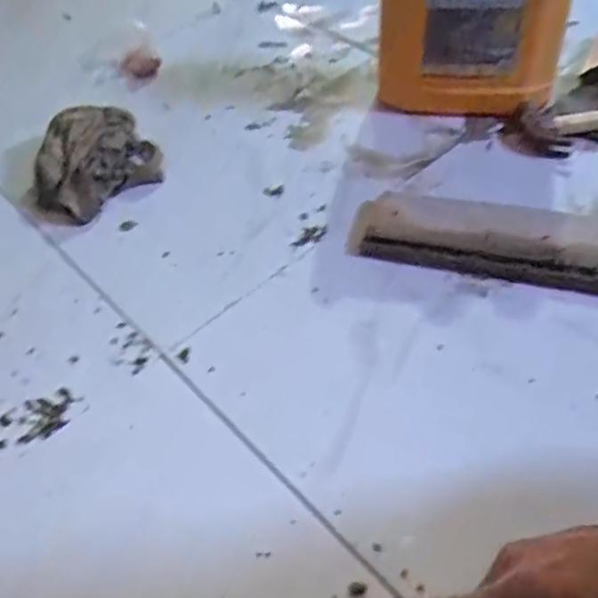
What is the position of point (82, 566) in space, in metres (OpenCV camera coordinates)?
(-0.169, 0.208, 0.454)

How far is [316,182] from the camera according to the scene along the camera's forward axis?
0.73 metres

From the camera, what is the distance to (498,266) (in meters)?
0.61

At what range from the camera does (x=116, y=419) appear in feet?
1.76

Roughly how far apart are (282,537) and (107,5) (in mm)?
1009

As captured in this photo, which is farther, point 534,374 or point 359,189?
point 359,189

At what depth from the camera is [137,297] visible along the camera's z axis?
2.080ft

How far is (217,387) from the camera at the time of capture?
55.0 centimetres

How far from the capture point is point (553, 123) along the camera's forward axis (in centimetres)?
75.6

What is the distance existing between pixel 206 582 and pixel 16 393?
0.27 m

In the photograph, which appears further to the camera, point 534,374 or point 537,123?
point 537,123

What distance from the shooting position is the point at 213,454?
0.50m

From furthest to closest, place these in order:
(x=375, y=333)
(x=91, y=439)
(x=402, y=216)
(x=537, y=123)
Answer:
(x=537, y=123)
(x=402, y=216)
(x=375, y=333)
(x=91, y=439)

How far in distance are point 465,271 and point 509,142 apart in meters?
0.21

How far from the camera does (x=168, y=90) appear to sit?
93.6 centimetres

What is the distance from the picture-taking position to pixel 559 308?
0.57 m

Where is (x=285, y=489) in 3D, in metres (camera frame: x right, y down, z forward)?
(-0.011, 0.157, 0.480)

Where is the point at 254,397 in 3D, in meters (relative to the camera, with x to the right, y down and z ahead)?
(-0.042, 0.091, 0.540)

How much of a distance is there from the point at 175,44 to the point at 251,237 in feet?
2.05

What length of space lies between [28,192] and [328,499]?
1.847 ft

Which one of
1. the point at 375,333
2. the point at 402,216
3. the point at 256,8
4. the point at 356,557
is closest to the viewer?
the point at 356,557

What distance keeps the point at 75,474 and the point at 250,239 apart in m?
0.31

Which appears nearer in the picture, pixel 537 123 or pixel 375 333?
pixel 375 333
